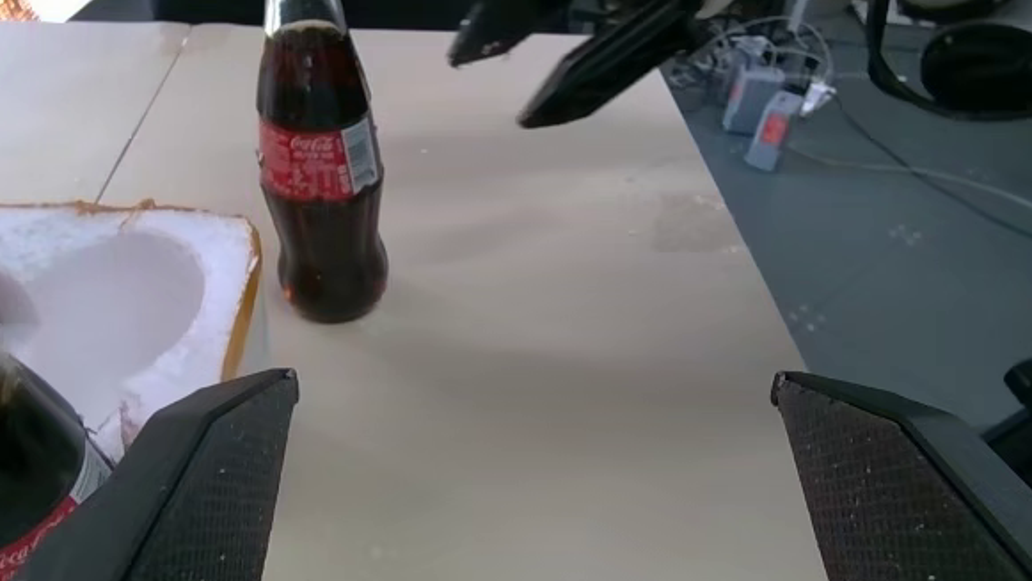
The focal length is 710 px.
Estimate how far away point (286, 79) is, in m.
0.276
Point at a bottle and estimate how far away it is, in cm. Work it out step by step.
Location: (320, 160)
Endpoints: (260, 122), (370, 115)
Apparent size = sqrt((370 - 260)^2 + (122 - 115)^2) = 110 px
Real size: about 4.5 cm
Depth = focal length * real size / apparent size = 710 * 4.5 / 110 = 29.0 cm
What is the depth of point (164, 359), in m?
0.203
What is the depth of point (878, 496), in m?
0.077
